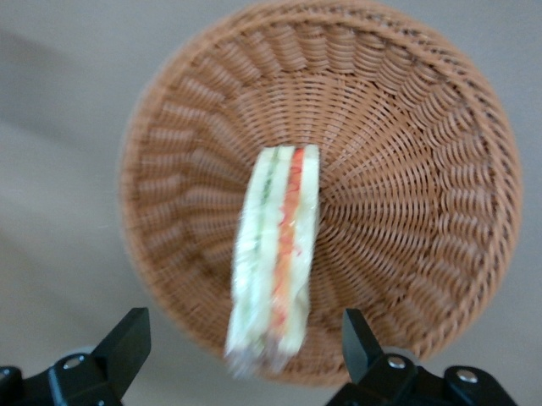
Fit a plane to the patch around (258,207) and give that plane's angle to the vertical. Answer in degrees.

42 degrees

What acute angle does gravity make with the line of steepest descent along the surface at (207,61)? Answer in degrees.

30 degrees

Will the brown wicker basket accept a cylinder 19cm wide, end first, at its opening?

yes

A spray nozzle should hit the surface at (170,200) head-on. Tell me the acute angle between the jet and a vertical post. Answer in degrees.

60 degrees

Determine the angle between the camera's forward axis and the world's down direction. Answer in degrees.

16 degrees

